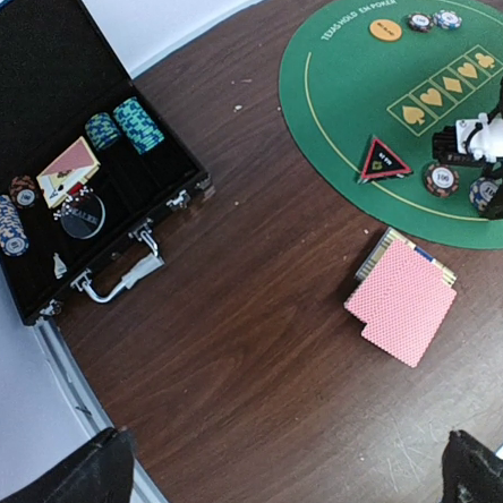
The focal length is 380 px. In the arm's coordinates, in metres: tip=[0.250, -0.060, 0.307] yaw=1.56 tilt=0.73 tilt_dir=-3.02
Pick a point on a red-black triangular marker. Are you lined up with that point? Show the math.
Red-black triangular marker: at (382, 163)
Where the gripper would land if it went straight down: (315, 394)
Offset right in the picture ≈ 0.083 m
Offset up in the picture ≈ 0.256 m
Picture right, in the arm's axes = (cos(yaw), sin(yaw)) = (cos(1.56), sin(1.56)) = (0.011, 1.000)
Picture up, in the arm's axes = (-sin(yaw), cos(yaw)) = (-1.000, 0.011)
Move = offset right × picture right + offset up × picture up = 0.083 × (0.011, 1.000) + 0.256 × (-1.000, 0.011) = (-0.255, 0.086) m
Target = tip + move = (0.250, -0.060) + (-0.255, 0.086) = (-0.005, 0.026) m
Length of the move = √((-0.255)² + 0.086²) = 0.269 m
Lined up (within 0.02 m)? 0.269 ≥ 0.02, so no
